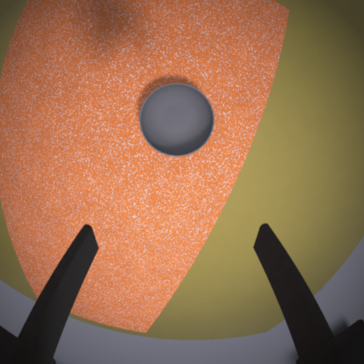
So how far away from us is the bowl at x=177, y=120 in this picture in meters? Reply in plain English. Measured from the camera, the bowl at x=177, y=120 is 0.36 metres away.
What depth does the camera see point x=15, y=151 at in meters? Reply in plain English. The distance from the camera to point x=15, y=151 is 0.35 metres.
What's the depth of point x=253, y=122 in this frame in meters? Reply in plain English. The estimated depth of point x=253, y=122 from the camera is 0.38 metres.
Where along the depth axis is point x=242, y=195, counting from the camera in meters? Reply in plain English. Point x=242, y=195 is at a depth of 1.53 metres.
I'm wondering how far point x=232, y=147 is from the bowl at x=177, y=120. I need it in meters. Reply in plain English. The bowl at x=177, y=120 and point x=232, y=147 sit about 0.15 metres from each other.
